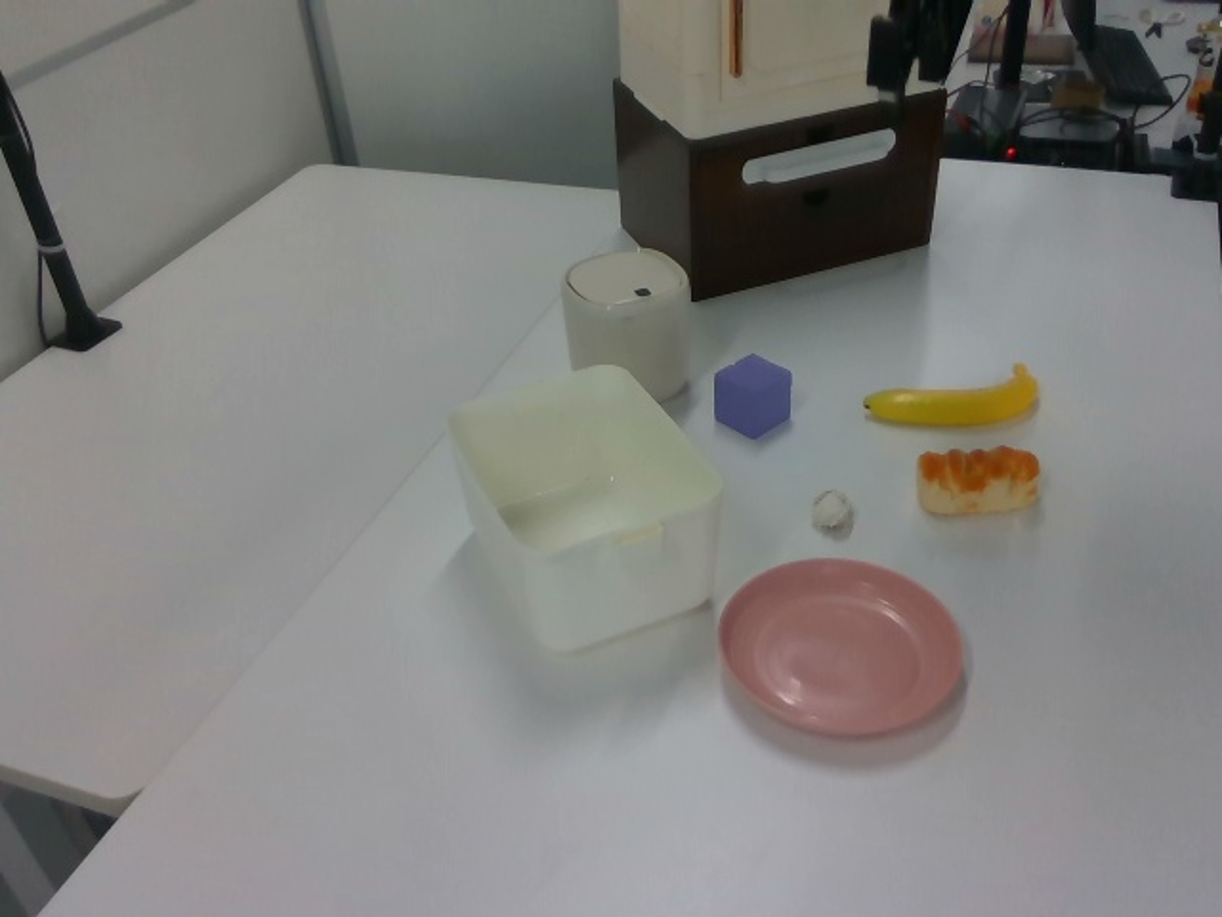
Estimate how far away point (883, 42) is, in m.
0.993
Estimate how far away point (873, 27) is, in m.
0.991
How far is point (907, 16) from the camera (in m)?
0.998
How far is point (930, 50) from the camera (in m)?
1.095
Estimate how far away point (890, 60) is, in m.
0.997
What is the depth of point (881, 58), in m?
1.001
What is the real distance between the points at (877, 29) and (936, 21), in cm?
9.6
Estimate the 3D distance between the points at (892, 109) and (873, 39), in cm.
7.2
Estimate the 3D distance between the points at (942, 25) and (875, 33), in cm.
10.1
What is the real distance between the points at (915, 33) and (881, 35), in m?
0.045
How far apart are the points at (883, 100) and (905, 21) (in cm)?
6.9
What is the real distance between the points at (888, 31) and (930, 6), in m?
0.076
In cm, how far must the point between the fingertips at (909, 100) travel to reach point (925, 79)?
4.3
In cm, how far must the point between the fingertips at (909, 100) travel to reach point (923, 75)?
4.4
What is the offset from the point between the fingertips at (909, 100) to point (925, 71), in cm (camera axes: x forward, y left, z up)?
2.1, -2.0, 3.4
